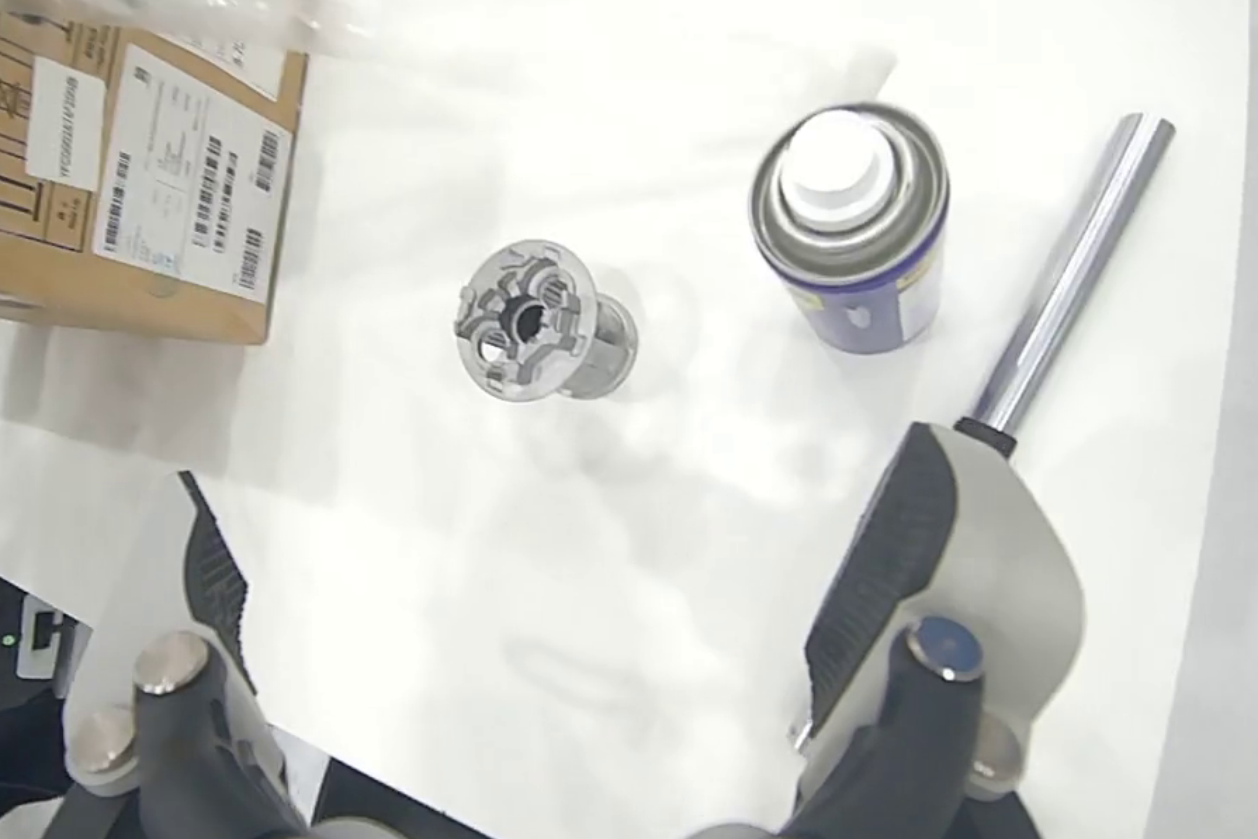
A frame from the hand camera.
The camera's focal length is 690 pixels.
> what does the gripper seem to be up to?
probably reaching to pick up the clear plastic part
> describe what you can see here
an open two-jaw gripper is pointed at a white surface with a clear plastic flanged part near the middle. a can with a white cap and a shiny metal rod are on the right, and a cardboard box covered in labels is at the upper left. some dark stuff shows past the edge of the surface at the lower left.
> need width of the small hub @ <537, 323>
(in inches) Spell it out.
Three inches
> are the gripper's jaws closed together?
no, they're wide open
